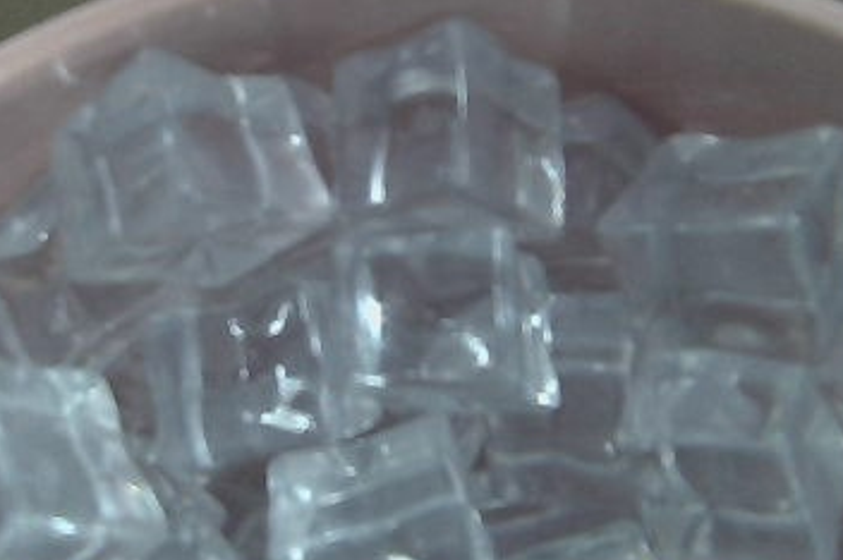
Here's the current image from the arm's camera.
To pick up the ice cube @ (446, 120), how wide is it across in cm? Answer in JSON.
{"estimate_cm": 3}
